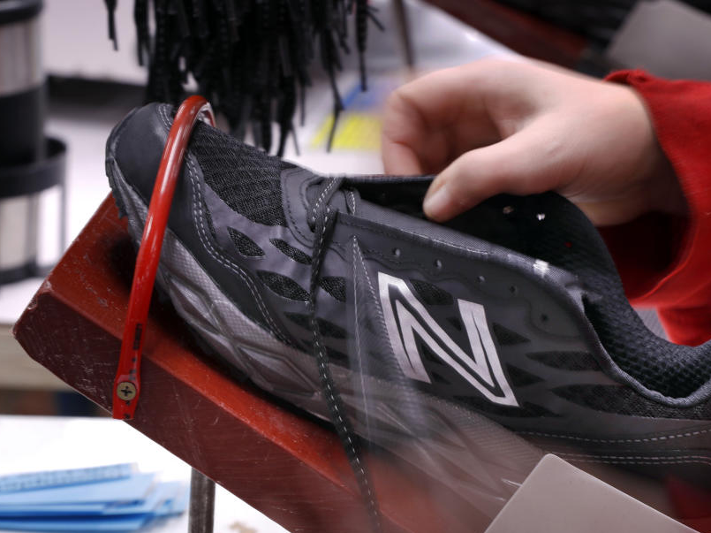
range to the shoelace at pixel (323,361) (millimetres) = 485
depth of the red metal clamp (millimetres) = 470
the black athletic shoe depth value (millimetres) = 473
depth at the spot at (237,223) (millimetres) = 492
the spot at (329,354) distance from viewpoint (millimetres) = 488
